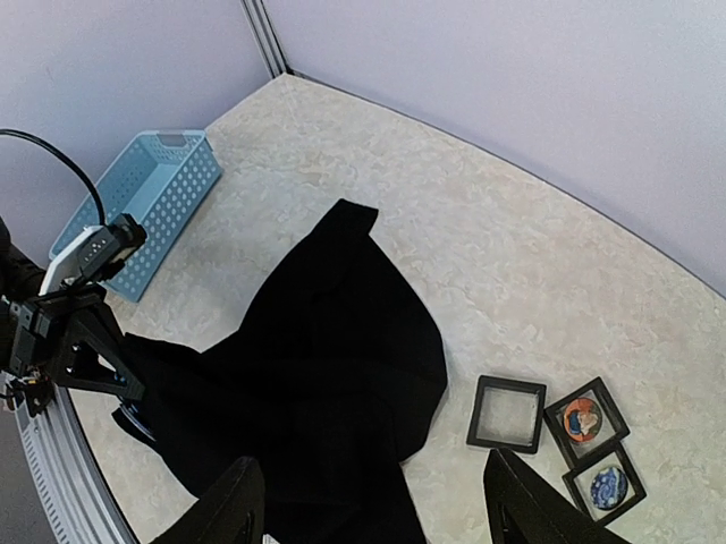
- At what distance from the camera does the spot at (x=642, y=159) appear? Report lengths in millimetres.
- 355 mm
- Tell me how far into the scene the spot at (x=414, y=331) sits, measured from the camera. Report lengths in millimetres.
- 408 mm
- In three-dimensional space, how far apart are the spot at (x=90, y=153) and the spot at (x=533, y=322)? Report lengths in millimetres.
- 800 mm
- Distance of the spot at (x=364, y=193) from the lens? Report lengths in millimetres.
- 533 mm
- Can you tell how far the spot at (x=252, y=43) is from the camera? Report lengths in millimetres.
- 726 mm
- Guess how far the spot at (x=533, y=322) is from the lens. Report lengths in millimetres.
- 393 mm
